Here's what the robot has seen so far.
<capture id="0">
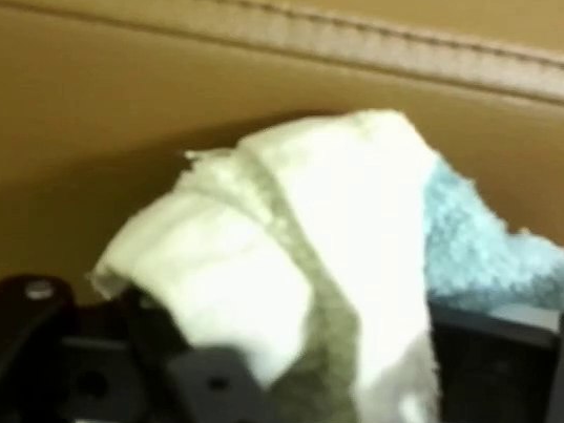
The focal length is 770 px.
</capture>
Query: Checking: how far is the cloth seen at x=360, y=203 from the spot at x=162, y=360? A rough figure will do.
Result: around 4 cm
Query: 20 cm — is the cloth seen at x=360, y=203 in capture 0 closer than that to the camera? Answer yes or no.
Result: yes
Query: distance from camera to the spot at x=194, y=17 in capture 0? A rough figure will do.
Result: around 13 cm
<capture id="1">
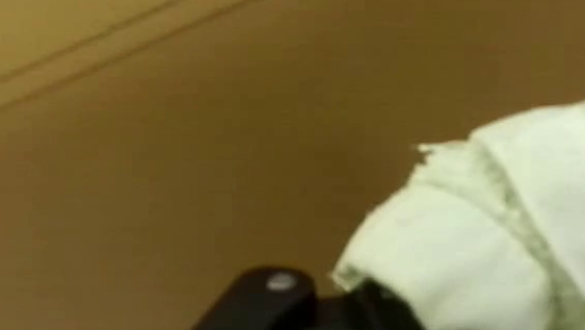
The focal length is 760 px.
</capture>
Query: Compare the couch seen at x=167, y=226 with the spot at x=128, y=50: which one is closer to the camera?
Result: the spot at x=128, y=50
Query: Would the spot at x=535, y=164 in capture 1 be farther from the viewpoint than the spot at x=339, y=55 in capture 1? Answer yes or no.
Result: no
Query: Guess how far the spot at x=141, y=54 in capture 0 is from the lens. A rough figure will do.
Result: around 13 cm
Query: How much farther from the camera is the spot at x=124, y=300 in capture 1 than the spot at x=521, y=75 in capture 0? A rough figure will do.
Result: 15 cm
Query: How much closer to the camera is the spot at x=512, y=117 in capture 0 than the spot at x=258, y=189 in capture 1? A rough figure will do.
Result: 9 cm
